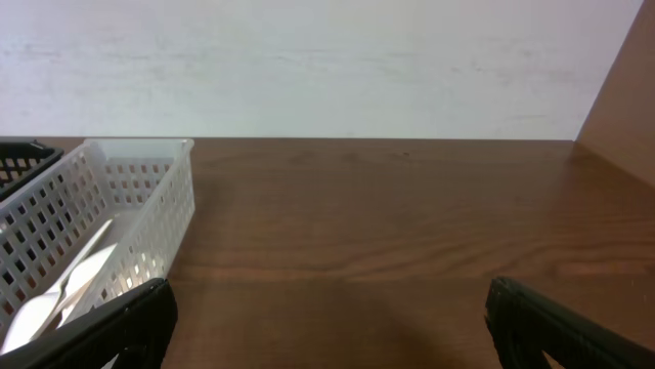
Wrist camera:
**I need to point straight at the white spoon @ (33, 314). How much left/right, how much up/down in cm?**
I'd say 23.5 centimetres left and 13.5 centimetres down.

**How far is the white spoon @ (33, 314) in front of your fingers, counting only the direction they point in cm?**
Close to 12.4 centimetres.

